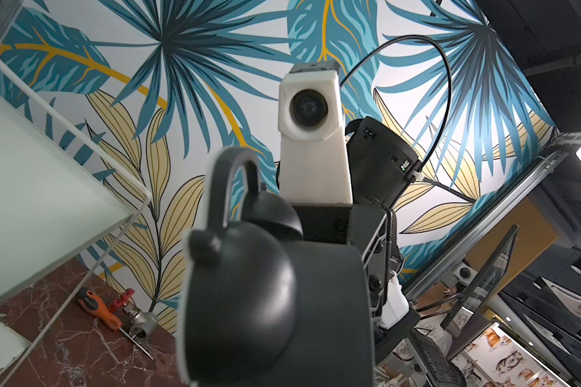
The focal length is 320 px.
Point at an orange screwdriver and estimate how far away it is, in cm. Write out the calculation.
Position in the image: (92, 304)
Edges: (78, 291), (154, 358)
Size in the image = √((154 - 78)² + (358 - 291)²) = 101 px
Physical size ≈ 19.5 cm
Distance from the camera = focal length · physical size / size in the image = 320 · 19.5 / 101 = 61.8 cm
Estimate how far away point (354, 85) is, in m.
0.674
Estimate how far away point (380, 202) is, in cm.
27.9
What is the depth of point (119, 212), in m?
0.276
